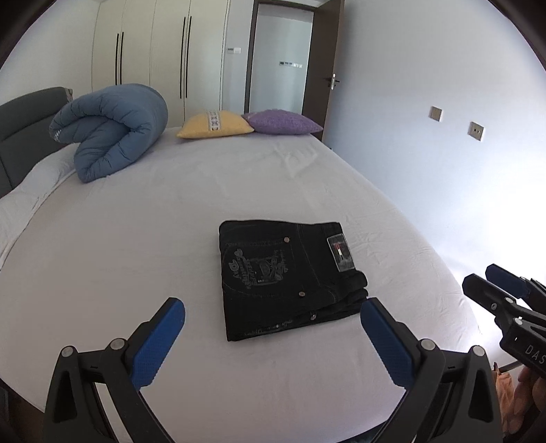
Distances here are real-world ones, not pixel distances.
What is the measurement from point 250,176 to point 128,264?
0.533 meters

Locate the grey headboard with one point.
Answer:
[18,135]

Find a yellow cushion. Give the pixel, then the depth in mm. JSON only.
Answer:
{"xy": [216, 124], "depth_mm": 1054}

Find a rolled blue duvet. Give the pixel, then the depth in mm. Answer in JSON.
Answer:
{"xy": [112, 131], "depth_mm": 678}

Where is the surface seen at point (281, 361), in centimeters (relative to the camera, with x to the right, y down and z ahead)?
(1.4, 22.6, 29.1)

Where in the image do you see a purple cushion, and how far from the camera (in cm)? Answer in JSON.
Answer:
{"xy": [282, 122], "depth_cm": 116.8}

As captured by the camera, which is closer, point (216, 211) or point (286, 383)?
point (286, 383)

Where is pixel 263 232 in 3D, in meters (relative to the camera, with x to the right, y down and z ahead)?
(-0.022, 0.026, 0.492)

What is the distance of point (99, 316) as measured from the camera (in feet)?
0.913

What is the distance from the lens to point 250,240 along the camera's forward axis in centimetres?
46.8

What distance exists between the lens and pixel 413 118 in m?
1.363

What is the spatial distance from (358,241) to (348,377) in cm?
37.0

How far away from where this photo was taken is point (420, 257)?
527mm

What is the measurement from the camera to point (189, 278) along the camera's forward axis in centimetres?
40.1

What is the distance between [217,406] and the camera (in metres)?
0.215

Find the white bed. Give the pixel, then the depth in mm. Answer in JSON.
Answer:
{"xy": [167, 239], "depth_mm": 482}

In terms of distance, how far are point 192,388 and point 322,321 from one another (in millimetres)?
255

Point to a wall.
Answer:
[446, 135]

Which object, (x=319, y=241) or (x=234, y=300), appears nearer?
(x=234, y=300)

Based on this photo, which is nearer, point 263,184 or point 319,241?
point 319,241

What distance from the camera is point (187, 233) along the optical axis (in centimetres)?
50.8

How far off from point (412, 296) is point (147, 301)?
59.1cm

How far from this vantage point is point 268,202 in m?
0.660
